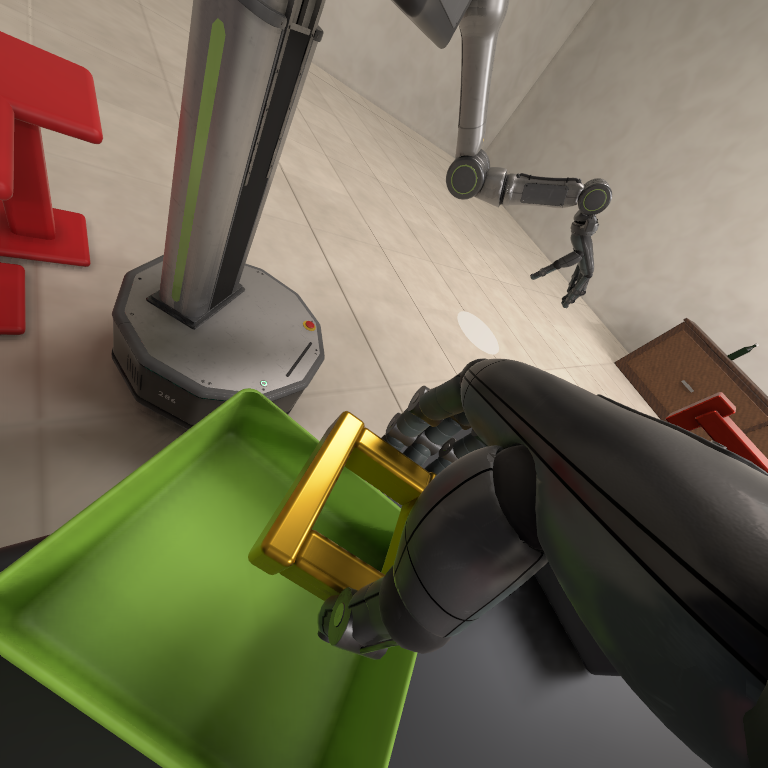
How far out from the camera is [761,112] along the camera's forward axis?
4208 millimetres

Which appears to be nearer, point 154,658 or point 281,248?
point 154,658

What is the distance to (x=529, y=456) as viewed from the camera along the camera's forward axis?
8.3 centimetres

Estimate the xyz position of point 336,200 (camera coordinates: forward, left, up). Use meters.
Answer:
(2.475, 0.365, 1.409)

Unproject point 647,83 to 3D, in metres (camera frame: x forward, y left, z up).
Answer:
(5.008, -4.096, 4.671)

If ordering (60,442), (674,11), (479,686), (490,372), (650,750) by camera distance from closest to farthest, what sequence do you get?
(490,372) → (479,686) → (650,750) → (60,442) → (674,11)

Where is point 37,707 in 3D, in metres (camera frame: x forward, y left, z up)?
(0.177, 0.190, -0.177)

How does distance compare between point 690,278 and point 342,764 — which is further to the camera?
point 690,278

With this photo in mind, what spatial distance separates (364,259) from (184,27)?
8.974ft

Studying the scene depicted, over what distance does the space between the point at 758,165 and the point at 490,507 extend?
7.084 meters

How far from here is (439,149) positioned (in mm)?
6437

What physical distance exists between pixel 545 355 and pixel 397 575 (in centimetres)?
340.2

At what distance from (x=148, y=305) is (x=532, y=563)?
1.047 metres

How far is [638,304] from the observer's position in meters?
5.283

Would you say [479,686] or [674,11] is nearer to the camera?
[479,686]

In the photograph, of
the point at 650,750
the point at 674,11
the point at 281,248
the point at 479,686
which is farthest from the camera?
the point at 674,11

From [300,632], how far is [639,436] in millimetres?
291

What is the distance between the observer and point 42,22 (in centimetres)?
170.9

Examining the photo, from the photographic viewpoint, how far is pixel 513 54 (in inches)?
220.90

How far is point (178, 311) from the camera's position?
869mm

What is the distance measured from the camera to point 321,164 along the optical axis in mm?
2708

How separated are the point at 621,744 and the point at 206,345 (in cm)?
104.7

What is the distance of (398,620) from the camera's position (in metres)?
0.097
